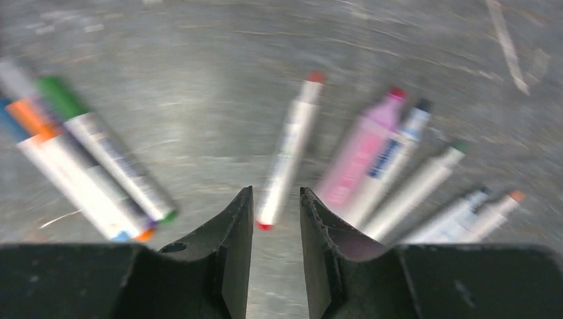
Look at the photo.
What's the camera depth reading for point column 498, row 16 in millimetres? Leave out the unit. 172
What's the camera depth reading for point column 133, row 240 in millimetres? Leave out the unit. 207
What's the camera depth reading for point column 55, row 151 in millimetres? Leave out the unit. 190
